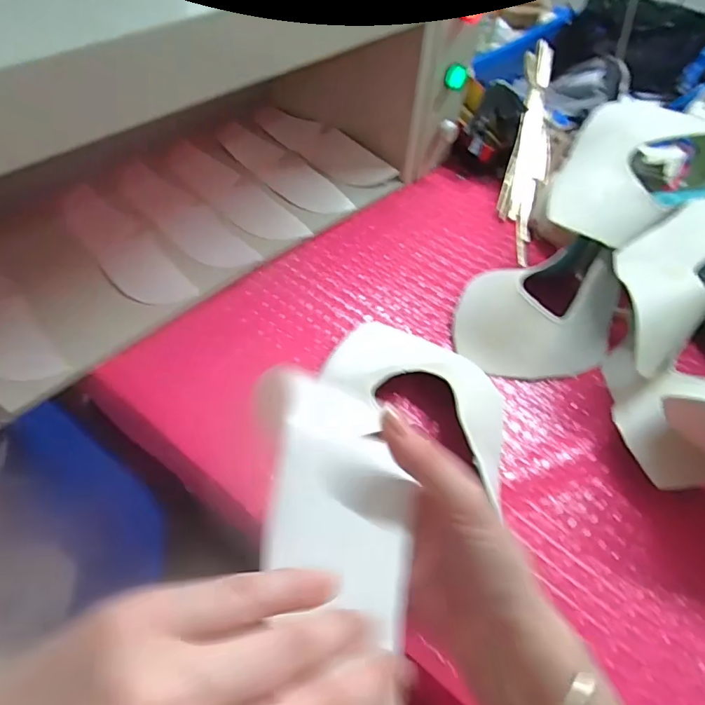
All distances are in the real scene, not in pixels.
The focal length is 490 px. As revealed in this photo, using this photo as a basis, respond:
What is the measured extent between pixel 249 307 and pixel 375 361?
0.17 metres

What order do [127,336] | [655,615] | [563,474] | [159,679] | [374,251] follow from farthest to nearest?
1. [374,251]
2. [127,336]
3. [563,474]
4. [655,615]
5. [159,679]

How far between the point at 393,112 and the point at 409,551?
595 mm

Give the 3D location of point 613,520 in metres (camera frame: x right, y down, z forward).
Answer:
(0.229, 0.147, 0.429)

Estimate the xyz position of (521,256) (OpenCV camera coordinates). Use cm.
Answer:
(21.9, -12.4, 63.6)

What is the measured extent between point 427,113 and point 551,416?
42.0 centimetres

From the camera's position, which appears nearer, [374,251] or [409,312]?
[409,312]

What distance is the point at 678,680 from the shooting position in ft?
1.16

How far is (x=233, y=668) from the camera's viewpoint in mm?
116

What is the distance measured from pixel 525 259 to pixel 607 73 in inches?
19.31

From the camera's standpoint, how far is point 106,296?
53.5cm

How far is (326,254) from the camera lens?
61.7 centimetres

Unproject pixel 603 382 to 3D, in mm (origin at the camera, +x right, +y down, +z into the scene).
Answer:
(267, 32, 520)

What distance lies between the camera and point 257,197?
65.2 centimetres

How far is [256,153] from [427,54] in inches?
10.73

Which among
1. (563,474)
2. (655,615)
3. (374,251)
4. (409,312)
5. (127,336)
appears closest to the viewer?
(655,615)

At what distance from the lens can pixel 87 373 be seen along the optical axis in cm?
48.4

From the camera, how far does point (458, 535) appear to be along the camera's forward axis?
21.0 cm

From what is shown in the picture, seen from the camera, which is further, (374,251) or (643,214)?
(374,251)

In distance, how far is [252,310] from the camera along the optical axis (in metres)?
0.55

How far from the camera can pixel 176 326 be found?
530 mm

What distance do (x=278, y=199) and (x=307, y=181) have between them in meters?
0.05

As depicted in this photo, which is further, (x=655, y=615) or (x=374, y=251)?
(x=374, y=251)
